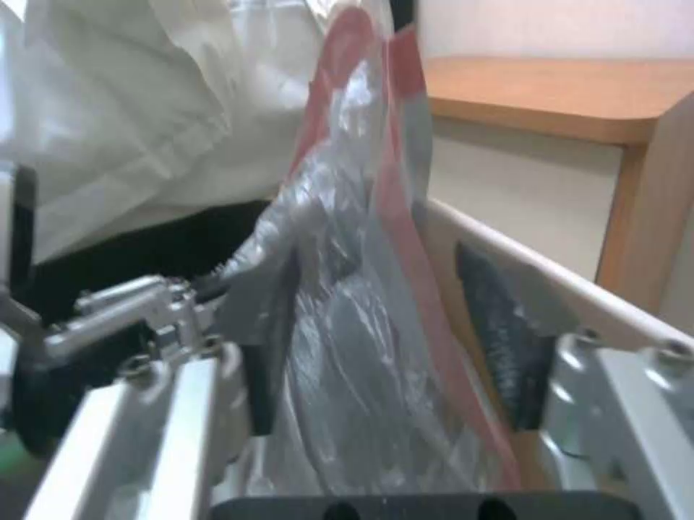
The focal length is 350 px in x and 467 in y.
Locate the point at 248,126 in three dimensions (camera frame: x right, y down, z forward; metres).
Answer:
(-0.146, -0.146, 0.512)

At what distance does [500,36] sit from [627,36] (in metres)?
0.182

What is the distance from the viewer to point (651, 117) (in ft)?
0.760

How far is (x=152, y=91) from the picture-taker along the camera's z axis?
14.82 inches

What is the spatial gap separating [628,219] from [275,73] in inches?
18.03

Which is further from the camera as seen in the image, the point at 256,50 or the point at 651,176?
the point at 256,50

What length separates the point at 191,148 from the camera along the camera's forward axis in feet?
1.405

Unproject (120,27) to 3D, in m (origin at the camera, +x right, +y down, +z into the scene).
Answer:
(-0.224, -0.171, 0.342)

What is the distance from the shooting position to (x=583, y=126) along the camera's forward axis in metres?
0.248

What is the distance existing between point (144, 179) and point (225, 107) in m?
0.114

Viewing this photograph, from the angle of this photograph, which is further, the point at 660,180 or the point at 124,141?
the point at 124,141

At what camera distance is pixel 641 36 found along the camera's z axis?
463mm

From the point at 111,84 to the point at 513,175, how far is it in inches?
15.69

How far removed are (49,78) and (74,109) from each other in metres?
0.026

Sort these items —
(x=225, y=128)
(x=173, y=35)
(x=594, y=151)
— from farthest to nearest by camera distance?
(x=225, y=128) > (x=173, y=35) > (x=594, y=151)

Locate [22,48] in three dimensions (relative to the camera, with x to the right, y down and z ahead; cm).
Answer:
(-28.7, -14.0, 30.8)

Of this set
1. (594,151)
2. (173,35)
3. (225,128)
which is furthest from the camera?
(225,128)

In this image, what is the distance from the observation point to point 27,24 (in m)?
0.304

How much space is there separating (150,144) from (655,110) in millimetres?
469

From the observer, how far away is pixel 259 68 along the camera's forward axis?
0.508 m

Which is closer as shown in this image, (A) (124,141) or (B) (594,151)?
(B) (594,151)

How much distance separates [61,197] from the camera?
355mm

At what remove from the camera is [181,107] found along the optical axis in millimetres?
398
